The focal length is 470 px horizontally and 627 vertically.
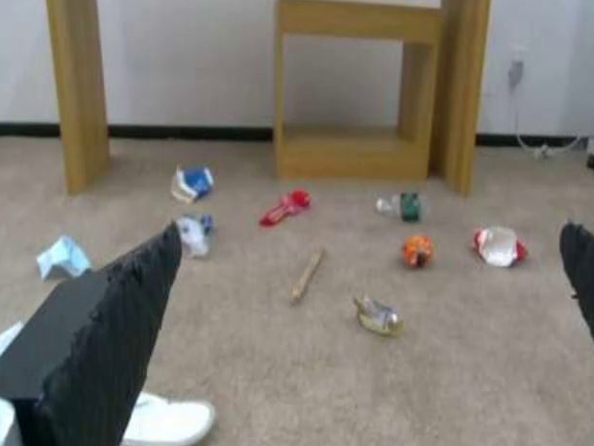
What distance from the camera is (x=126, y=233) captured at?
50.41 inches

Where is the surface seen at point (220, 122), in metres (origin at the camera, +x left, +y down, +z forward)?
(0.335, -0.334, 2.094)

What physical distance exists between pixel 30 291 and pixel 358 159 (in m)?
1.085

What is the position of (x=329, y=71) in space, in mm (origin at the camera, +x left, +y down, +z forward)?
(-147, -507, 2071)

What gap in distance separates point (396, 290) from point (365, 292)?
75mm

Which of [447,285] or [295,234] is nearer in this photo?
[447,285]

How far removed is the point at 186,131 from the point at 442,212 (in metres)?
1.177

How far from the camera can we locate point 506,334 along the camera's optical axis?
0.924 meters

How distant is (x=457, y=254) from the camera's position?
48.34 inches

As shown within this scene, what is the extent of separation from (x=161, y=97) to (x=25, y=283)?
3.669ft

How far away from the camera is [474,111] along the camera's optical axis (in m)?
1.543

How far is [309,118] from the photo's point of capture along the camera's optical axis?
2.111 metres

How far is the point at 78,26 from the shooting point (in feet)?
5.047

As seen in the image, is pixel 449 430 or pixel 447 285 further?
pixel 447 285

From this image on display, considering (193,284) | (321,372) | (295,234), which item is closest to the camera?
(321,372)

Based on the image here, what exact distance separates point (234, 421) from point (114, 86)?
1.609 metres

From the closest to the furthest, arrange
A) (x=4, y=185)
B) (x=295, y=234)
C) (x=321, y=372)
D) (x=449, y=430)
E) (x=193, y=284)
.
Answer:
(x=449, y=430)
(x=321, y=372)
(x=193, y=284)
(x=295, y=234)
(x=4, y=185)

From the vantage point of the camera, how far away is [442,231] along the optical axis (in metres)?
1.346

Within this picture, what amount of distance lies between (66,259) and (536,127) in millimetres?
2119

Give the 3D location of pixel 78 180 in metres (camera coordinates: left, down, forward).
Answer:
(0.686, -0.100, 1.515)

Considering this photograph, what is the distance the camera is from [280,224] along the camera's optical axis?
1351 mm

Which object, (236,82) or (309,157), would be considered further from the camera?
(236,82)

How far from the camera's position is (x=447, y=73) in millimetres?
1708
